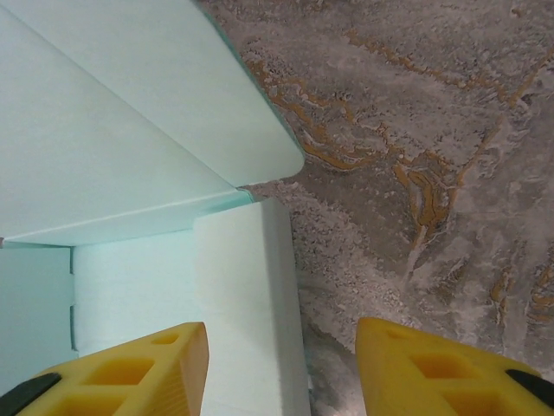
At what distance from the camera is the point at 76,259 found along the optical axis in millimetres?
208

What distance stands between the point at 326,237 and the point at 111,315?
135 mm

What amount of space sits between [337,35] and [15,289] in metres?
0.207

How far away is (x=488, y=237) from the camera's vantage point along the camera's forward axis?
125 millimetres

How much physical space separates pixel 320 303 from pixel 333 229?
0.034 m

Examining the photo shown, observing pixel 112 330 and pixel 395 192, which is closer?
pixel 395 192

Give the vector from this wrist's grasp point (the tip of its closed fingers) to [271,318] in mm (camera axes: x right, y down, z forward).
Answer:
(-3, 1, 20)

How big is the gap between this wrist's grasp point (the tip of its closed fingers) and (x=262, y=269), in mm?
27

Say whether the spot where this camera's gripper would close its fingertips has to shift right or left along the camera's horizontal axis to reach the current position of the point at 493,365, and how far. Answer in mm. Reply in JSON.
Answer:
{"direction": "right", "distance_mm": 40}

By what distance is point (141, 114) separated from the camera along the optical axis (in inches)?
2.89

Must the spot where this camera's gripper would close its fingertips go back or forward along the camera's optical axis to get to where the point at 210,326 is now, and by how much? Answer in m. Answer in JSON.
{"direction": "forward", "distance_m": 0.031}

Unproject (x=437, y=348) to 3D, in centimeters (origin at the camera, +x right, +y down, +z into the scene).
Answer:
(3.4, 3.0, 7.2)

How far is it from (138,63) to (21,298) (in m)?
0.181

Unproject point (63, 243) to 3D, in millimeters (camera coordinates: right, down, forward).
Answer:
(-124, 21, 194)

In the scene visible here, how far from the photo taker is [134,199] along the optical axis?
0.403 feet

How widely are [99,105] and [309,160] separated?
101mm

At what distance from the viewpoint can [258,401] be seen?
0.113 m

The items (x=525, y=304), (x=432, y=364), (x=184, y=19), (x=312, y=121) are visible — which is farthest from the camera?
(x=312, y=121)

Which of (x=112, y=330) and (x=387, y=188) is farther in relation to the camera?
(x=112, y=330)

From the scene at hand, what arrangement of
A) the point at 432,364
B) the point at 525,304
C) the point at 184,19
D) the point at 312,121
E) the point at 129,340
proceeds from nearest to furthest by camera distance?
the point at 184,19 < the point at 432,364 < the point at 525,304 < the point at 312,121 < the point at 129,340

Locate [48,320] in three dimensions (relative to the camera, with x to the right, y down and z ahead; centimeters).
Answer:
(-13.1, 6.4, 19.1)

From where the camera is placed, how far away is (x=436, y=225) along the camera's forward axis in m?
0.133

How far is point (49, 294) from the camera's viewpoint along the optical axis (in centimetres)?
19.3

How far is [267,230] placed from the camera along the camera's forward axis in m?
0.117

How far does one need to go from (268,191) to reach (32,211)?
0.323 ft

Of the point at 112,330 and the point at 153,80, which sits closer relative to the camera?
the point at 153,80

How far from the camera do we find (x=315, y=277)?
15.2cm
